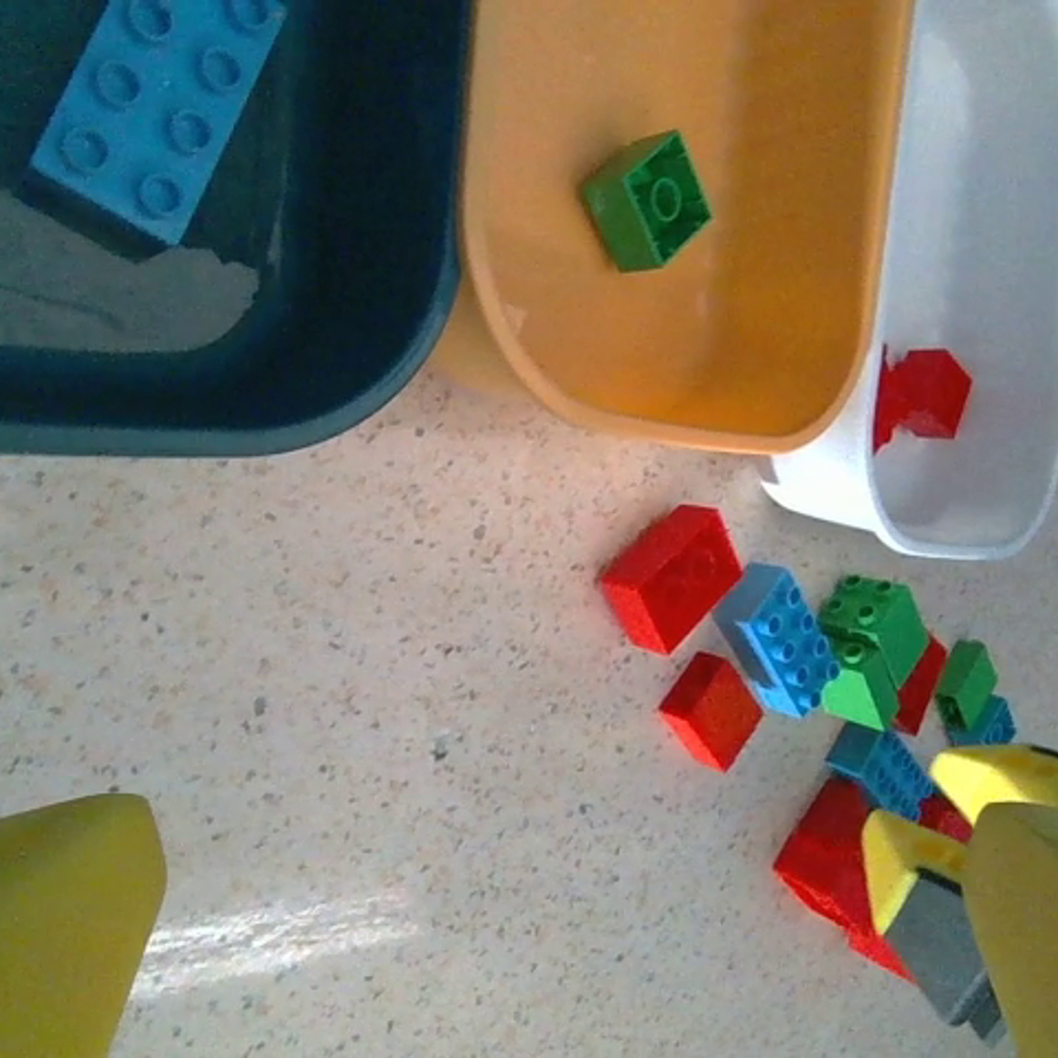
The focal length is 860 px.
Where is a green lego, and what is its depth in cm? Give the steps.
Position in the image: (649, 208)
Edges: (623, 151), (674, 254)
Size in pixels = √((674 − 623)² + (254 − 151)²) = 115 px
Real size ≈ 3.6 cm
Distance from the camera = focal length × real size / size in pixels = 860 × 3.6 / 115 = 26.9 cm
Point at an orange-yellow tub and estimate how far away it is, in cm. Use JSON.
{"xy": [728, 351], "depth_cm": 31.6}
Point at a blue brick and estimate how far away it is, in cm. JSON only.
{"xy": [148, 109], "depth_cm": 18.6}
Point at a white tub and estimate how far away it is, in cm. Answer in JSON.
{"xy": [1012, 78], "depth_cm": 38.3}
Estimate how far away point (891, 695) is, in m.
0.39
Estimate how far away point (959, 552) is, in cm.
34.1
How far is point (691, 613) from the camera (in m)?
0.31
